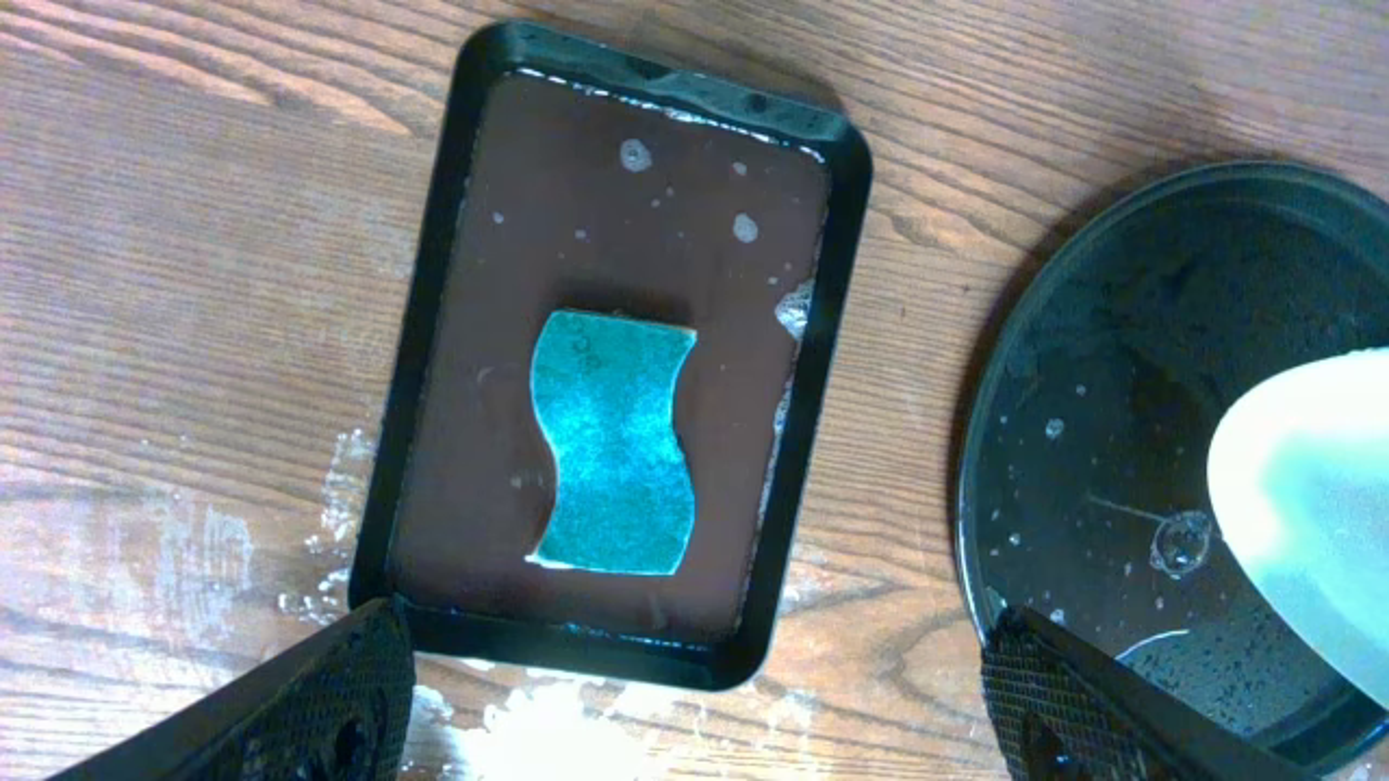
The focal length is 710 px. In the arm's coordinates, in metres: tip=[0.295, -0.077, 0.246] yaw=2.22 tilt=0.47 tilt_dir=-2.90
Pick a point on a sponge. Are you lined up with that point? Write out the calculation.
Sponge: at (619, 445)
Where the gripper would land: (593, 446)
Error right in the picture ≈ 0.012 m
Error up in the picture ≈ 0.000 m
Picture right, in the arm's axes = (cos(yaw), sin(yaw)) = (cos(2.22), sin(2.22)) = (-0.605, 0.797)
Picture up, in the arm's axes = (-sin(yaw), cos(yaw)) = (-0.797, -0.605)
Move = error right · picture right + error up · picture up = 0.012 · (-0.605, 0.797) + 0.000 · (-0.797, -0.605) = (-0.007, 0.010) m
Goal = tip + move = (0.295, -0.077) + (-0.007, 0.010) = (0.288, -0.067) m
Length of the move = √((-0.007)² + 0.010²) = 0.012 m
Lined up (within 0.02 m)? 0.012 < 0.02, so yes
